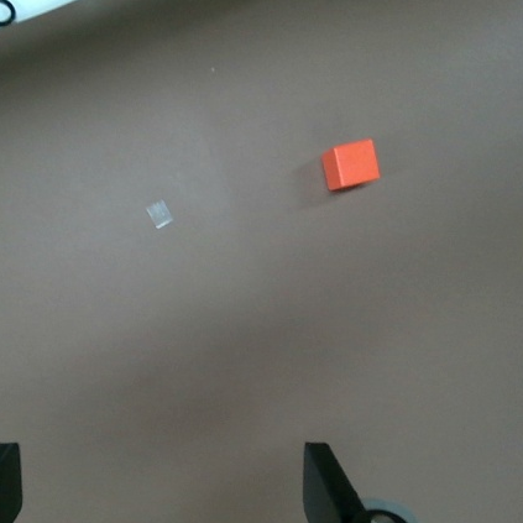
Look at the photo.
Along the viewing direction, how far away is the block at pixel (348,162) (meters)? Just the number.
0.58

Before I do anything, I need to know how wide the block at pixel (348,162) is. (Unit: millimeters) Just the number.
65

